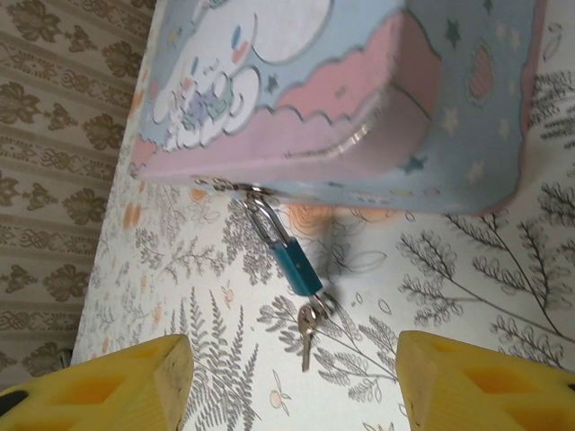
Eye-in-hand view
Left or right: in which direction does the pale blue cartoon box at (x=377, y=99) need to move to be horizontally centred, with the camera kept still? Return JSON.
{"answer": "left"}
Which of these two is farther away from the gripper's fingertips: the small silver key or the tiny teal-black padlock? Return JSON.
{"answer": "small silver key"}
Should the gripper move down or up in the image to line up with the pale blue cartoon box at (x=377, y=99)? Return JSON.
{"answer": "up"}
